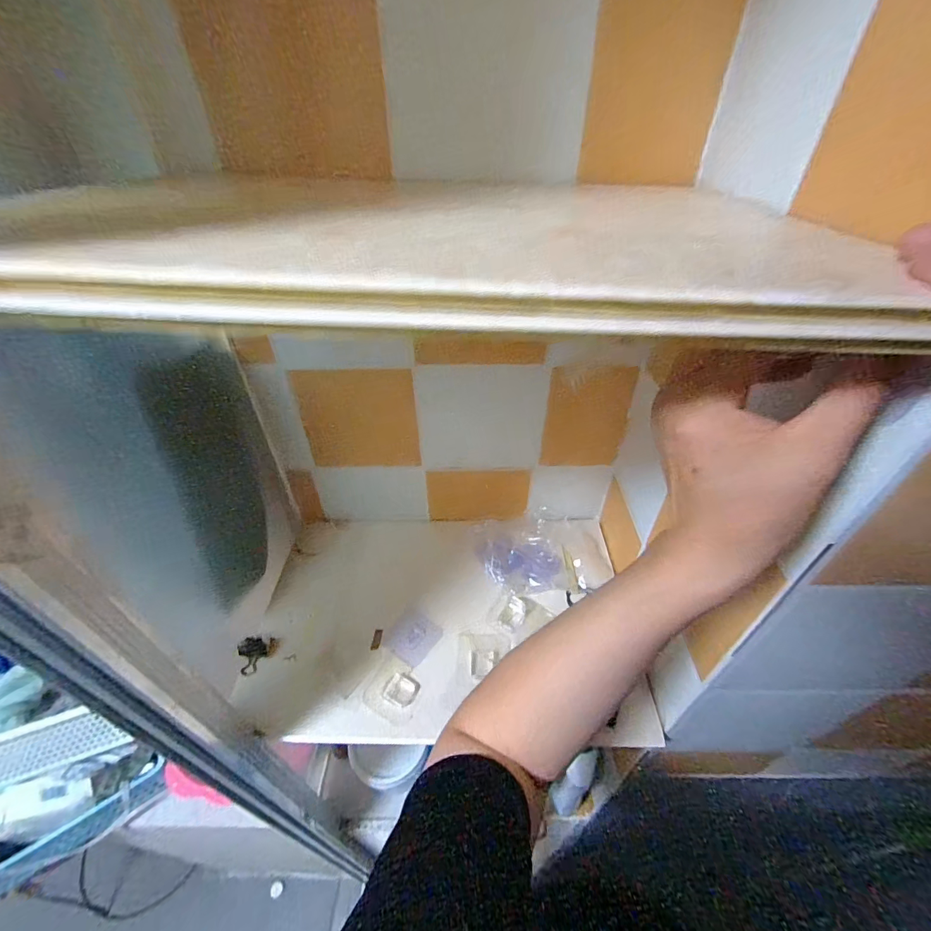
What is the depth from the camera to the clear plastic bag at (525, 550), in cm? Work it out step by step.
Edges: (477, 553), (564, 553)
Actual span across the view ≈ 11.7 cm
Span in the image = 564 − 477 = 87 px
Focal length ≈ 410 px
Distance = focal length × actual span / span in the image = 410 × 11.7 / 87 = 55.1 cm
